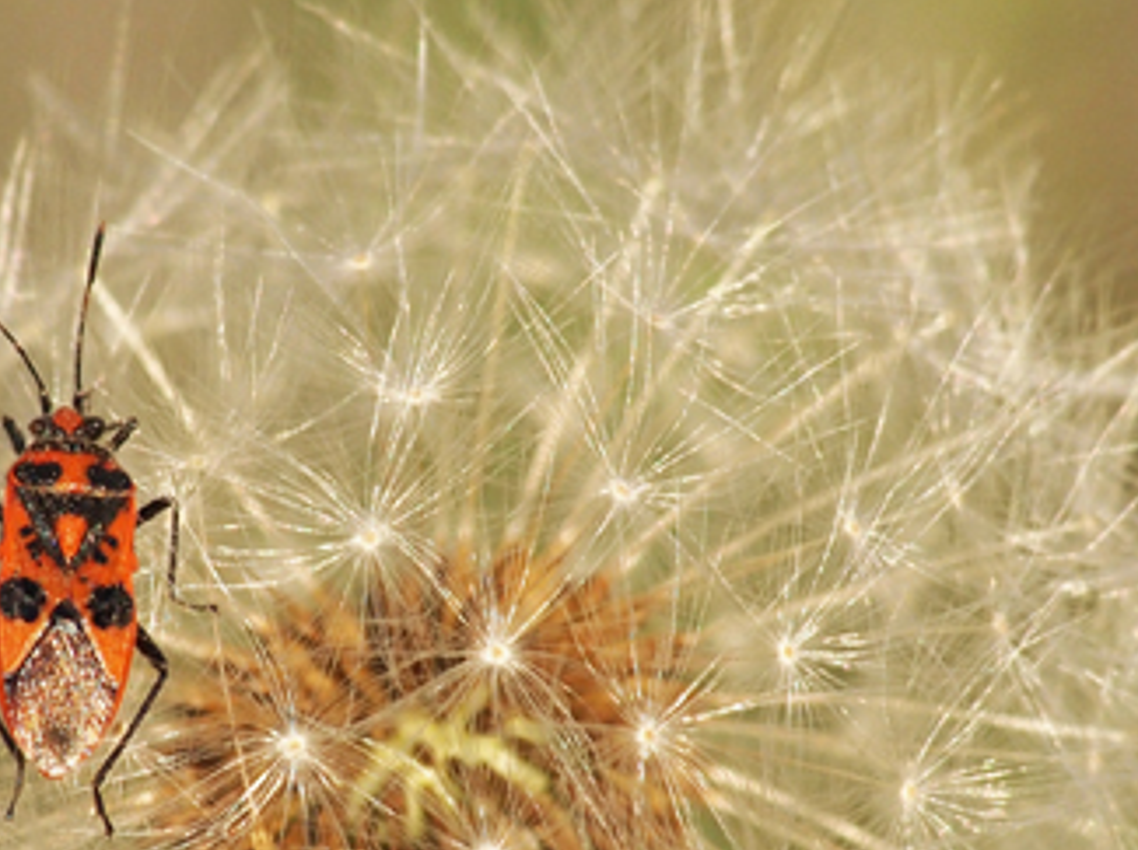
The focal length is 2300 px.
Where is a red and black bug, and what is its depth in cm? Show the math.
Location: (57, 582)
Endpoints: (92, 239), (106, 827)
Size in the image = sqrt((106 - 92)**2 + (827 - 239)**2) = 588 px
Physical size ~ 1.4 cm
Depth = focal length * physical size / size in the image = 2300 * 1.4 / 588 = 5.5 cm
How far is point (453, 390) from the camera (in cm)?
5.8
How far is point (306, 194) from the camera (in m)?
0.06
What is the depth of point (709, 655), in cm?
5.8
